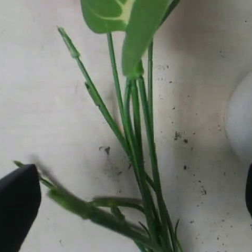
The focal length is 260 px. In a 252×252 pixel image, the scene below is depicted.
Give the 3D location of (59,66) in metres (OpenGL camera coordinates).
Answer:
(-0.043, 0.039, -0.170)

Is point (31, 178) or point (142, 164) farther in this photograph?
point (142, 164)

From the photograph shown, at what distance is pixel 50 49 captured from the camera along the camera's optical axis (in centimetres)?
16.8

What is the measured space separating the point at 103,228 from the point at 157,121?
0.083 meters

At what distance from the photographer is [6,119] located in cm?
16.5

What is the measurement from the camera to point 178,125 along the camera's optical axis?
19.4 centimetres

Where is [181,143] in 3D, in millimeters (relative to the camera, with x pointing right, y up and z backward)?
(42, -13, -195)

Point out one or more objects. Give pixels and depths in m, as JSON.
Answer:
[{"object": "stems", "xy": [138, 131], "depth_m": 0.177}]

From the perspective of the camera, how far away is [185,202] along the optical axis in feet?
0.649

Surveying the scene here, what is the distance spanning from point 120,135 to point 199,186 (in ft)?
0.250

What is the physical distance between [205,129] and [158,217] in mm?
74

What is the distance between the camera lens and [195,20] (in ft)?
0.632

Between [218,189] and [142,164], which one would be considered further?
[218,189]

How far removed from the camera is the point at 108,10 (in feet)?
0.326

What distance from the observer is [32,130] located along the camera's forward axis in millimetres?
169

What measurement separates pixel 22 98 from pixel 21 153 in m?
0.035

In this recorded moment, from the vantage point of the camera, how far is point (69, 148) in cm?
17.5
